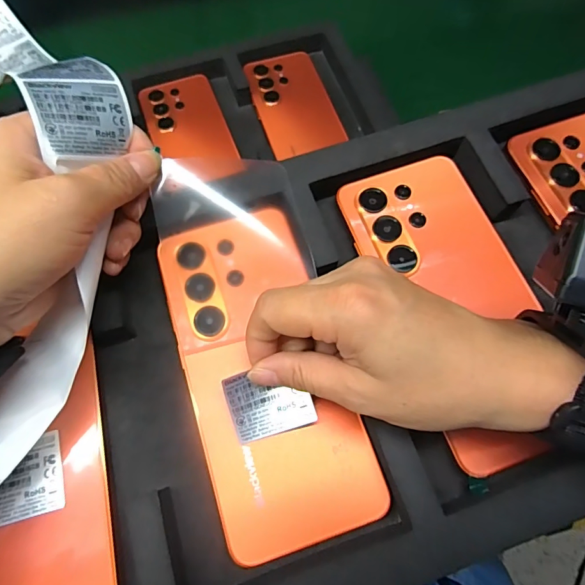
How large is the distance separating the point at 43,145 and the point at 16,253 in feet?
0.165

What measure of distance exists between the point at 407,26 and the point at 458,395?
194.7 cm

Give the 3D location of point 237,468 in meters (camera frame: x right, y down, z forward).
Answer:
(-0.026, 0.083, 0.196)

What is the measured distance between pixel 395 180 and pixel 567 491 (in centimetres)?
17.7

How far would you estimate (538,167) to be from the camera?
0.258 metres

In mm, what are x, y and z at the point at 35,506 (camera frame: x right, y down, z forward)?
(-118, 98, 188)

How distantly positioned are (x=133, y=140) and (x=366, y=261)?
12.5 cm

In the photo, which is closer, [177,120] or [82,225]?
[82,225]

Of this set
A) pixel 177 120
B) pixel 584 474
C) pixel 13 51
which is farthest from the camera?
pixel 177 120

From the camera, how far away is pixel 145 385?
8.61 inches

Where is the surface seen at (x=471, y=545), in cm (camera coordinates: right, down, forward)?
(7.4, 10.6, 17.7)

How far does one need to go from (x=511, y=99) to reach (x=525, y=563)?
1129mm

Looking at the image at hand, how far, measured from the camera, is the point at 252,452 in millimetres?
200

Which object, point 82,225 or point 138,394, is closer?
point 82,225

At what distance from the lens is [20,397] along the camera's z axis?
18.8 cm

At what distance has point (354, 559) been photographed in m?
0.177

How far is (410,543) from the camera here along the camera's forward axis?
7.01 inches

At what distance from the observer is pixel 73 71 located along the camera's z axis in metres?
0.187

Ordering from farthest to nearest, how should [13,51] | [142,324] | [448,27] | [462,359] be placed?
[448,27] > [13,51] > [142,324] > [462,359]

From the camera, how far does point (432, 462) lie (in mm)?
210

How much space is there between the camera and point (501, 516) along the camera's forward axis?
0.592 feet

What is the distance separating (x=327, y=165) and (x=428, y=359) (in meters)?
0.133

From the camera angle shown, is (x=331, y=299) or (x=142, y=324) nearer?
(x=331, y=299)
